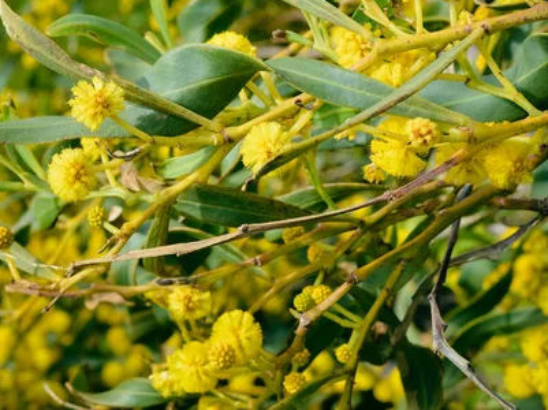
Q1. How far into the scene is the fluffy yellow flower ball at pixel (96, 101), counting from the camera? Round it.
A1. 27 cm

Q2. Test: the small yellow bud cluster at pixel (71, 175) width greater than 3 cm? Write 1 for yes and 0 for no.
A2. 0

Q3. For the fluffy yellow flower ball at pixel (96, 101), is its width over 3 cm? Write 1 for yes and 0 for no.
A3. 0

